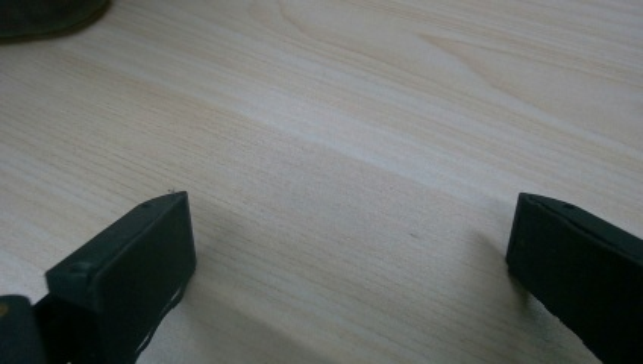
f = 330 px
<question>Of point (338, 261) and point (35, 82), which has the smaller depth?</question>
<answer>point (338, 261)</answer>
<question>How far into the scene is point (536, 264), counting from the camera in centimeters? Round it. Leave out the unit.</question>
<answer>8</answer>
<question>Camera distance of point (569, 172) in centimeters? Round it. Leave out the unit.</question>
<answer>11</answer>
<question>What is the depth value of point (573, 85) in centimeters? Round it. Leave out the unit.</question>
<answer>13</answer>
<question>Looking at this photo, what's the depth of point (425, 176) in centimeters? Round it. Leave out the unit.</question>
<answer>11</answer>
